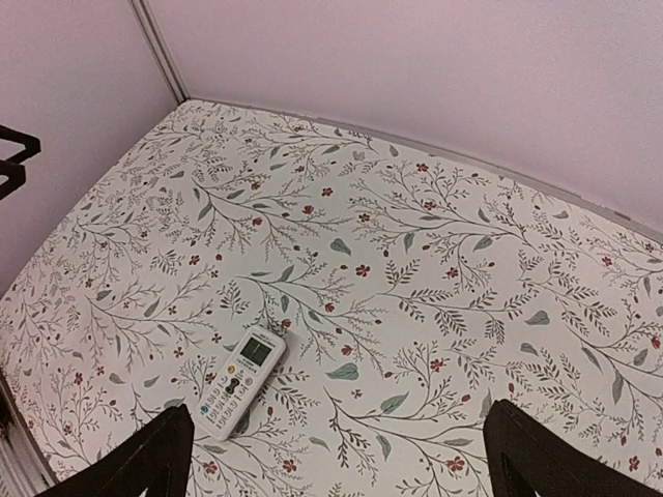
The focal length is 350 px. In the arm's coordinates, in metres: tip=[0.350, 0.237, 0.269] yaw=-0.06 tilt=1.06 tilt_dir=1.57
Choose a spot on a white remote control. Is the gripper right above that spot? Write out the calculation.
White remote control: pixel (259, 351)
Spot straight below the gripper: (364, 457)
Gap right in the image ≈ -0.105 m
Gap up in the image ≈ 0.111 m
Image right, in the arm's axes = (cos(yaw), sin(yaw)) = (cos(-0.06), sin(-0.06)) = (0.998, -0.060)
Image up, in the arm's axes = (-sin(yaw), cos(yaw)) = (0.060, 0.998)
Move = gap right · image right + gap up · image up = -0.105 · (0.998, -0.060) + 0.111 · (0.060, 0.998) = (-0.098, 0.117) m
Goal = tip + move = (0.350, 0.237) + (-0.098, 0.117) = (0.252, 0.354) m
Distance to move = √((-0.098)² + 0.117²) = 0.153 m
Lined up (within 0.02 m)? 0.153 ≥ 0.02, so no
